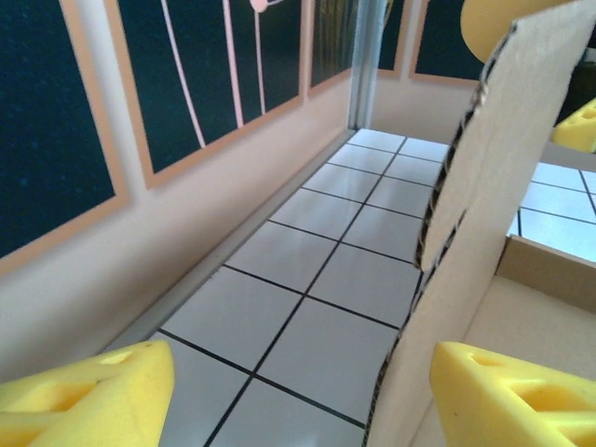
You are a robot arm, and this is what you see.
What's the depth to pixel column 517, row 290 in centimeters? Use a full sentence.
The estimated depth of pixel column 517, row 290 from the camera is 37.8 cm.
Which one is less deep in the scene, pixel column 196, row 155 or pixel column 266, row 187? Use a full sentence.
The nearer to the camera, of pixel column 196, row 155 and pixel column 266, row 187, is pixel column 196, row 155.
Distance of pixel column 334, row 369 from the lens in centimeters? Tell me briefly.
The depth at pixel column 334, row 369 is 30.0 cm.
